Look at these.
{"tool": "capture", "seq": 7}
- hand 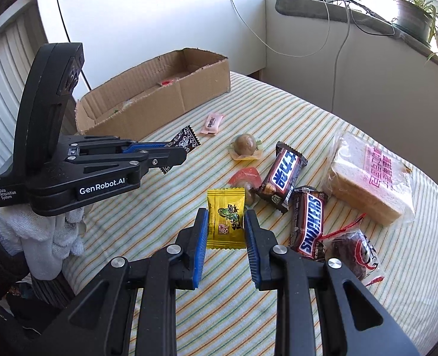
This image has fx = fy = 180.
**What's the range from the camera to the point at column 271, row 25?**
46.9 centimeters

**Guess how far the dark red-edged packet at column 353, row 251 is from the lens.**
10.6 centimeters

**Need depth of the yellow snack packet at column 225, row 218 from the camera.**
12.1 centimeters

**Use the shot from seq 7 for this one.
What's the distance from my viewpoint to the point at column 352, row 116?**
47.1 centimeters

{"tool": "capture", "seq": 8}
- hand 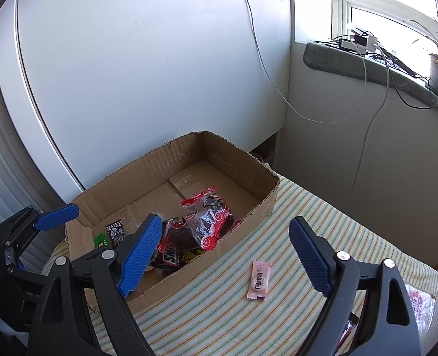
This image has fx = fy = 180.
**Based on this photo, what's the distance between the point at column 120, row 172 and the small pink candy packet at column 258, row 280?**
23.3 centimeters

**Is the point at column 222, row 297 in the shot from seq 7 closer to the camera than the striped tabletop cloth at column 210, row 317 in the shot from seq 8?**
yes

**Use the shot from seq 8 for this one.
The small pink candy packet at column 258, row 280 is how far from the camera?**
18.0 centimeters

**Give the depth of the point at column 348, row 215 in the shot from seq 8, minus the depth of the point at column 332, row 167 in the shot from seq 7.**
40.9 centimeters

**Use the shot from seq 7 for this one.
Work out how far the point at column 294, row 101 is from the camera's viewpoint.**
26.5 centimeters

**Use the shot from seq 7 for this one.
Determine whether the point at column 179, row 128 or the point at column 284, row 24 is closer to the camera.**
the point at column 179, row 128

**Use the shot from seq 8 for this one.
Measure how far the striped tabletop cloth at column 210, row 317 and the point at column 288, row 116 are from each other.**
61.5 centimeters

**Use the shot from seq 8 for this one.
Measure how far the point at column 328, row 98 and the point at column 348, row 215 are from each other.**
43.0 centimeters

